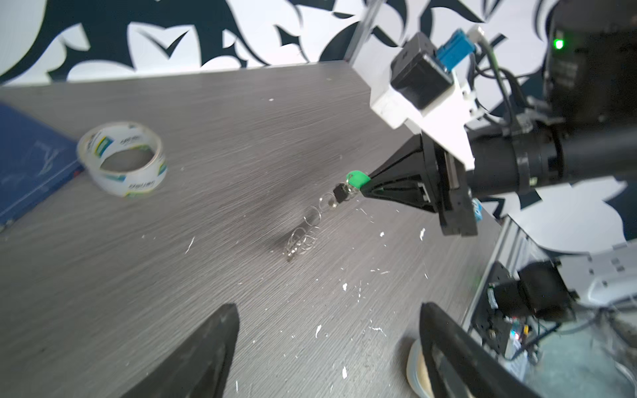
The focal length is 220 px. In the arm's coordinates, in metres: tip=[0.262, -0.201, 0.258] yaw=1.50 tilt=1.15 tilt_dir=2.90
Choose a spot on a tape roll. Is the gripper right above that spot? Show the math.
Tape roll: pixel (116, 137)
Going straight down, the gripper lands at: (254, 355)
Gap right in the image ≈ -0.242 m
Gap up in the image ≈ 0.235 m
Image right, in the arm's axes = (cos(yaw), sin(yaw)) = (cos(1.50), sin(1.50)) = (0.071, 0.997)
Image up, in the arm's axes = (-sin(yaw), cos(yaw)) = (-0.997, 0.071)
Move = gap right × image right + gap up × image up = -0.242 × (0.071, 0.997) + 0.235 × (-0.997, 0.071) = (-0.251, -0.225) m
Goal = tip + move = (0.262, -0.201) + (-0.251, -0.225) = (0.011, -0.426) m
Distance to move = √((-0.251)² + (-0.225)²) = 0.337 m
Lined up (within 0.02 m)? 0.337 ≥ 0.02, so no
